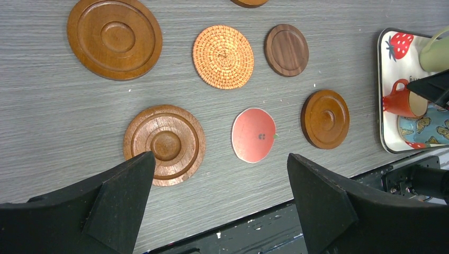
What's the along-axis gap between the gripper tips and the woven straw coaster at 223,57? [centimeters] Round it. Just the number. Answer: 22
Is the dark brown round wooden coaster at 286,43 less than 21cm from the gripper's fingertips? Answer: No.
